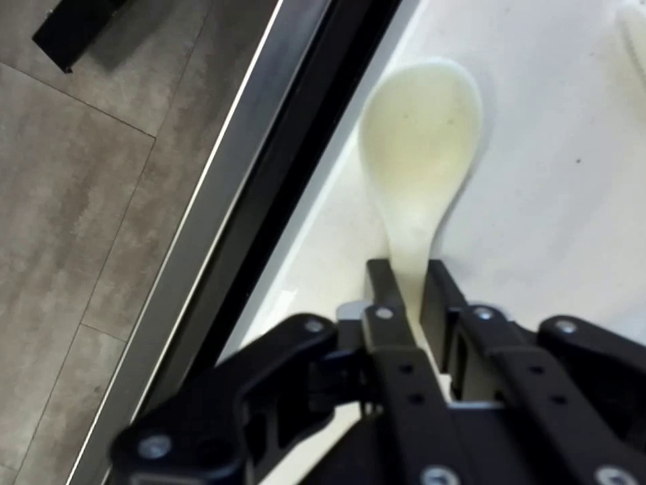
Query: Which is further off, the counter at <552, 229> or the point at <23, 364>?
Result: point at <23, 364>
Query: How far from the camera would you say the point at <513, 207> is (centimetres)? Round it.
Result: 17
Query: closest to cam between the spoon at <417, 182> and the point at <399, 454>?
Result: point at <399, 454>
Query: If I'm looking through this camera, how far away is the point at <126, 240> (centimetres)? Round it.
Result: 106
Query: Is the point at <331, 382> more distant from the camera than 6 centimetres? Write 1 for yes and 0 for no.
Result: 1
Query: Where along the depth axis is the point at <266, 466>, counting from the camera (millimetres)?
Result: 104
